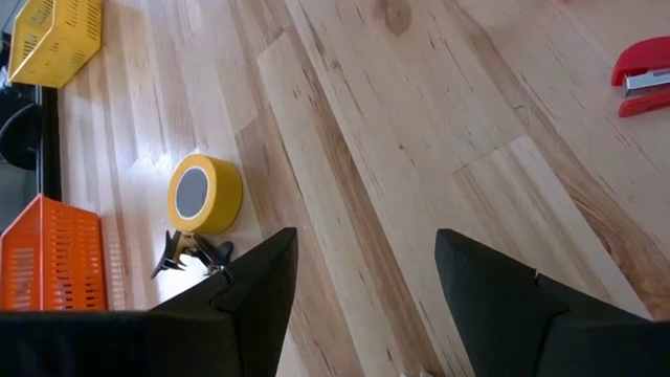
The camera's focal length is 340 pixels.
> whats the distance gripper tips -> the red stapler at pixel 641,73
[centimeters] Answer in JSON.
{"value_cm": 13.1}
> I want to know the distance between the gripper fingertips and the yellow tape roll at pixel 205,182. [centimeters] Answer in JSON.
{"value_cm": 18.2}
